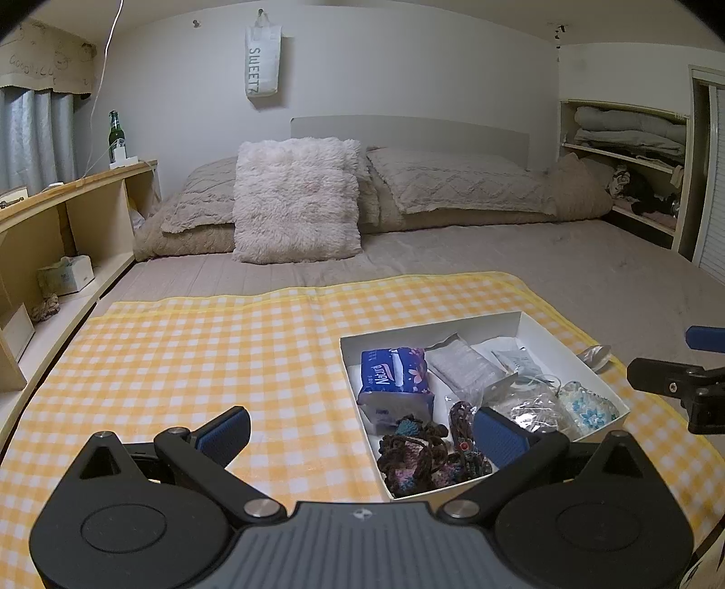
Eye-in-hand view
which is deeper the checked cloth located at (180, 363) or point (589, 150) Point (589, 150), I'd say.
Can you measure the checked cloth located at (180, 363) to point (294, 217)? Just about 19.9 inches.
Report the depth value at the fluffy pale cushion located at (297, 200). It's 32.7 inches away.
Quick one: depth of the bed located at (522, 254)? 35.7 inches or so.
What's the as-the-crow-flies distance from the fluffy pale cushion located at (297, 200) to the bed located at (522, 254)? Somewhere around 25.9 inches.
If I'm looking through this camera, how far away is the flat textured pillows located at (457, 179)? The camera is 42.4 inches from the flat textured pillows located at (457, 179).
